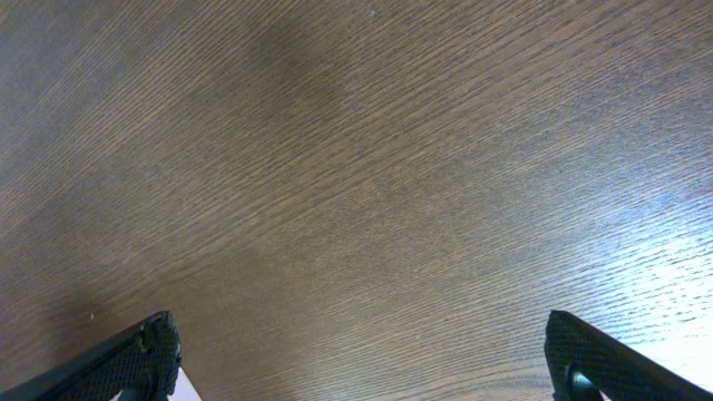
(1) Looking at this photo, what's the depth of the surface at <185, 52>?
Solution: 8.8 in
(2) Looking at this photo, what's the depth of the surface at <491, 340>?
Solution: 8.9 in
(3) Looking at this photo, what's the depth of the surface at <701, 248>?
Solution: 7.2 in
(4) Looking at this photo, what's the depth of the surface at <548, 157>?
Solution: 7.5 in
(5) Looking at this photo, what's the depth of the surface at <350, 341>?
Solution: 9.9 in
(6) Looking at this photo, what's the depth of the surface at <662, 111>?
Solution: 6.8 in
